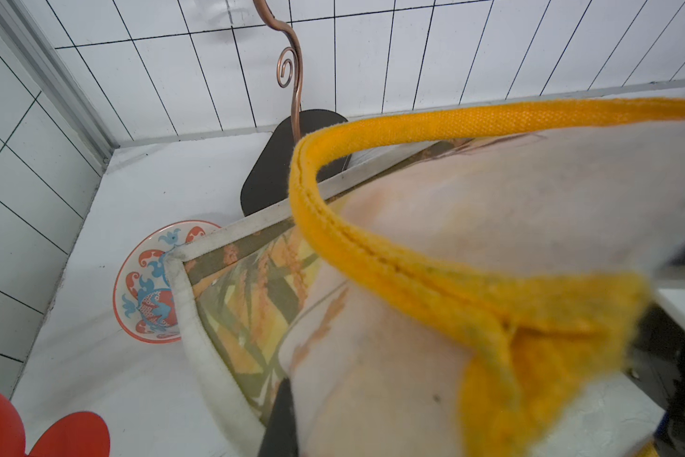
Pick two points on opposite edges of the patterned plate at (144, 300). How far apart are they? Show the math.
Physical size ≈ 11.4 cm
Edges: (137, 338), (178, 222)
Apparent size = sqrt((178 - 137)^2 + (338 - 222)^2) = 123 px
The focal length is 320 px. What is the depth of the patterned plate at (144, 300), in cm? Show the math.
Depth = focal length * physical size / apparent size = 320 * 11.4 / 123 = 29.7 cm
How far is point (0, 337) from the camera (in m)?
0.339
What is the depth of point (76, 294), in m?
0.357
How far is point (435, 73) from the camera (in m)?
0.471
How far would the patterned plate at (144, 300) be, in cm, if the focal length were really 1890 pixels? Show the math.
Depth = focal length * physical size / apparent size = 1890 * 11.4 / 123 = 175.2 cm
